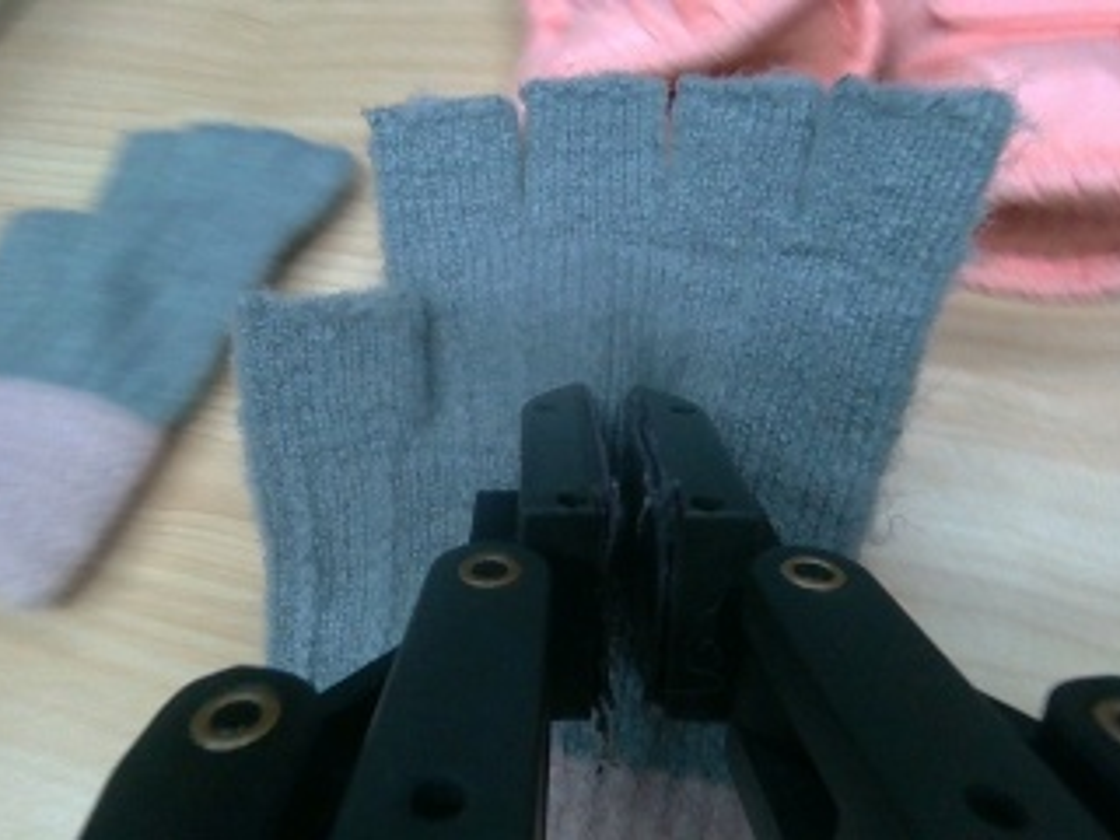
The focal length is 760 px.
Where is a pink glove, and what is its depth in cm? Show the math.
Position in the image: (589, 36)
Edge pixels: (526, 40), (880, 40)
Size in pixels = 880 − 526 = 354 px
Physical size ≈ 9.2 cm
Distance = focal length × physical size ÷ size in pixels = 760 × 9.2 ÷ 354 = 19.8 cm
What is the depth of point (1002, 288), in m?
0.187
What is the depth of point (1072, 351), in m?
0.181
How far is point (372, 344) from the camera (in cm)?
9.9
